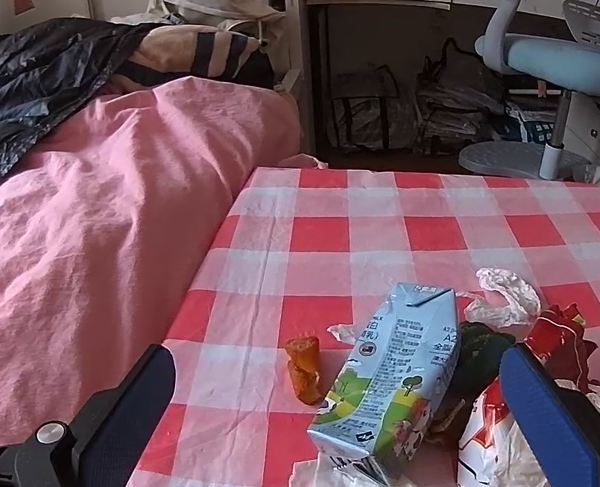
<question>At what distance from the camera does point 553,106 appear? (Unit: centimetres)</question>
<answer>121.9 cm</answer>
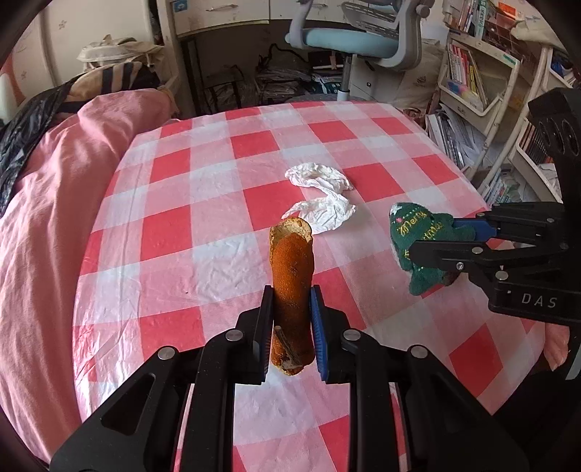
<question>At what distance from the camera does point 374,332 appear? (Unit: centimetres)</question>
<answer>14.2 cm</answer>
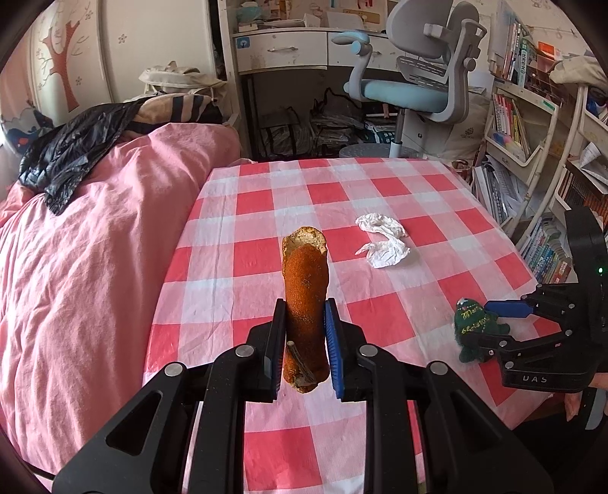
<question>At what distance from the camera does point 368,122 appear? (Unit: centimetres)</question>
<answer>131.1 cm</answer>
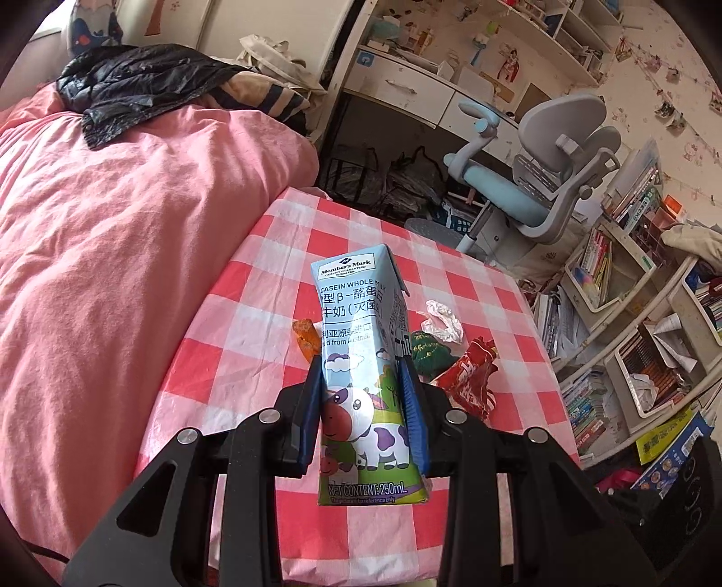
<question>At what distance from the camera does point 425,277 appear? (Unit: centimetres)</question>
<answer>41.0 cm</answer>
